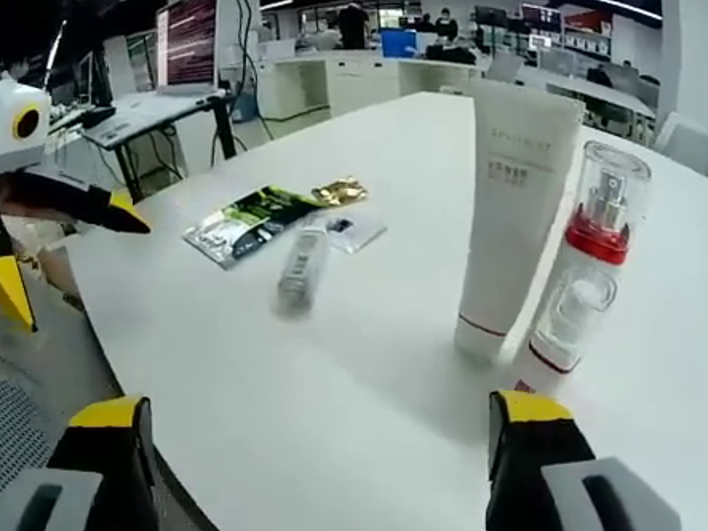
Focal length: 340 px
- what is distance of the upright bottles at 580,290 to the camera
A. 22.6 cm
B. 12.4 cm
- B. 12.4 cm
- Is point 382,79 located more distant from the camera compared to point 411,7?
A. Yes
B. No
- B. No
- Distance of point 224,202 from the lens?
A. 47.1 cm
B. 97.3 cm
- A. 47.1 cm
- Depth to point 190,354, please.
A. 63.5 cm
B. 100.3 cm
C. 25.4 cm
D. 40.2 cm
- C. 25.4 cm
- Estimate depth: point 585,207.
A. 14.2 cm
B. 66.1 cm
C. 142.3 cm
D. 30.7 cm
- A. 14.2 cm
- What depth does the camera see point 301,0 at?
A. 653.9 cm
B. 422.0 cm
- B. 422.0 cm
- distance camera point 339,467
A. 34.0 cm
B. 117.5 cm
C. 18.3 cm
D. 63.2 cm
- C. 18.3 cm
